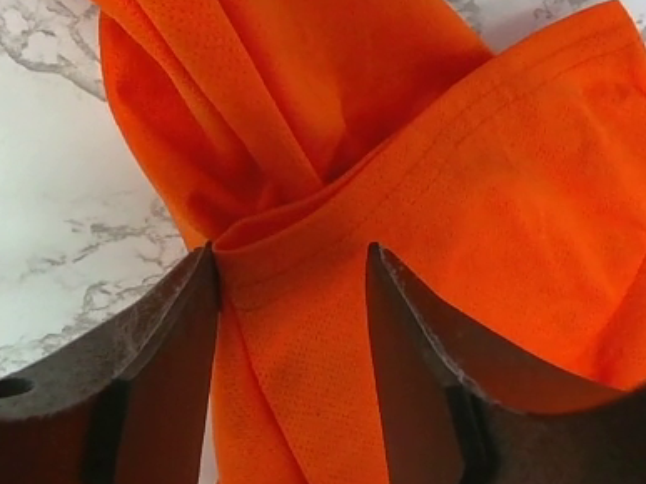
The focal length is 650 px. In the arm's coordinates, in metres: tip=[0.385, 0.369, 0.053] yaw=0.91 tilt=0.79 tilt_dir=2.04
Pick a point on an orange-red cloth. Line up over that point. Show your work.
Orange-red cloth: pixel (311, 112)
Spot straight below the gripper: (277, 261)
Error right in the picture ≈ 0.013 m
Error up in the picture ≈ 0.034 m
Picture right, in the arm's axes = (cos(yaw), sin(yaw)) = (cos(0.91), sin(0.91)) = (0.614, 0.790)
Picture up, in the arm's axes = (-sin(yaw), cos(yaw)) = (-0.790, 0.614)
Move = error right × picture right + error up × picture up = 0.013 × (0.614, 0.790) + 0.034 × (-0.790, 0.614) = (-0.019, 0.031) m
Target = tip + move = (0.385, 0.369) + (-0.019, 0.031) = (0.366, 0.400) m
Length of the move = √((-0.019)² + 0.031²) = 0.036 m
Lined up before the move (within 0.02 m)? 0.036 ≥ 0.02, so no
